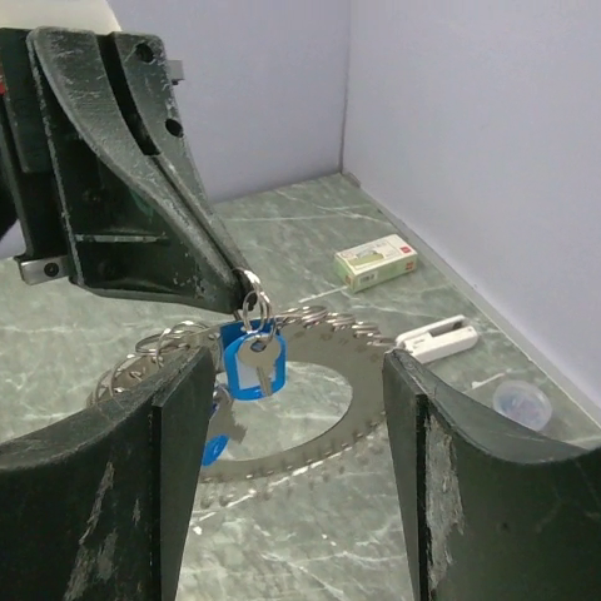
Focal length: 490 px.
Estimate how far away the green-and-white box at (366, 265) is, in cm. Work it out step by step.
Actual size: about 11.8 cm
Edge pixels: (339, 274), (414, 250)
Apparent size = sqrt((414 - 339)^2 + (274 - 250)^2) = 79 px
Distance from the camera = focal length * actual size / apparent size = 490 * 11.8 / 79 = 73.2 cm
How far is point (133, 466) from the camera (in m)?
0.084
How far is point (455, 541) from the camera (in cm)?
7.4
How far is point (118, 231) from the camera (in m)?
0.202
